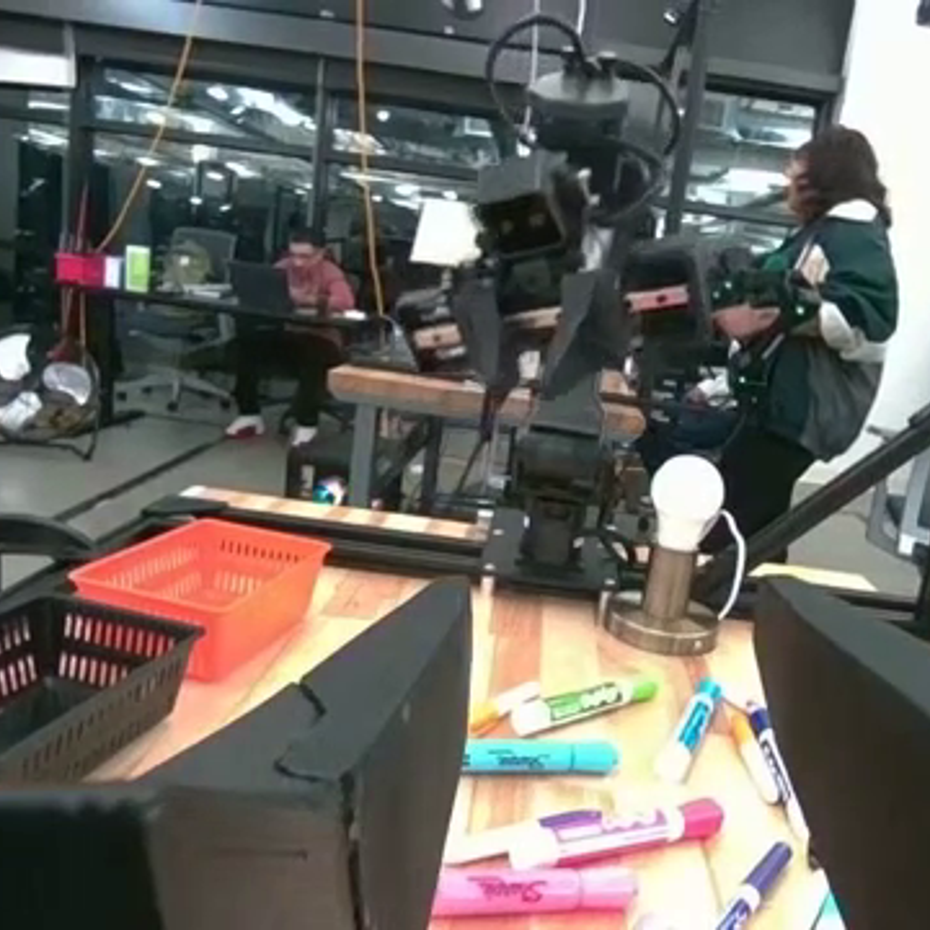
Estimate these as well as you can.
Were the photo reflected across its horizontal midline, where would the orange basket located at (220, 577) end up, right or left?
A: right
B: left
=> B
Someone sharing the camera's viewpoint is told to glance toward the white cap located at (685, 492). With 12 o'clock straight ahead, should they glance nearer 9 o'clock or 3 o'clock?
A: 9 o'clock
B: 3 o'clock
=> B
